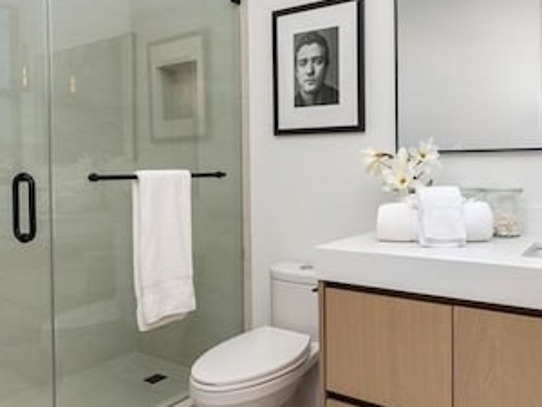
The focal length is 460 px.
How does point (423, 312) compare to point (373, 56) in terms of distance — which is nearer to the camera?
point (423, 312)

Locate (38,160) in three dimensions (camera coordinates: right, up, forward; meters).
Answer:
(-0.79, 0.16, 1.85)

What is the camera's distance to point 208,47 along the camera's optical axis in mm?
2296

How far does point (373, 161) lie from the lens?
1.58m

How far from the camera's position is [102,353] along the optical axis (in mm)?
2183

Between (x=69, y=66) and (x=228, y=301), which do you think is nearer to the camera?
(x=69, y=66)

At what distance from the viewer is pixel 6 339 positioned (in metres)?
1.89

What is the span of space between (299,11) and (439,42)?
0.68 metres

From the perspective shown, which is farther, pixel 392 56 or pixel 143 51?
pixel 143 51

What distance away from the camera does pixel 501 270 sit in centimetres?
103

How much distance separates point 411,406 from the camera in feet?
4.03

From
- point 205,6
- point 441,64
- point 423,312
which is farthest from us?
point 205,6

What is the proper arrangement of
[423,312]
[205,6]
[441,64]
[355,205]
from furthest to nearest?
[205,6], [355,205], [441,64], [423,312]

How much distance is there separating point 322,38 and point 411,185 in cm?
80

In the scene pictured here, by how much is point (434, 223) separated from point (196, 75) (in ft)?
4.73

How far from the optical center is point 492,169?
152 centimetres

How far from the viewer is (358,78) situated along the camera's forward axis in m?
1.82

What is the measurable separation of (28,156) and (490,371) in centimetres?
166

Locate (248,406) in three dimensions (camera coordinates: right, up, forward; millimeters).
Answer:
(-48, -646, 1577)

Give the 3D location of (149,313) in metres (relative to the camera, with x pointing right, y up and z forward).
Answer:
(-0.43, -0.41, 1.91)

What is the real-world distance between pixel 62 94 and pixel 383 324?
1.46 m

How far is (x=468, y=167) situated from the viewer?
5.17 feet

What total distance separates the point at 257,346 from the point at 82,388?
75 centimetres
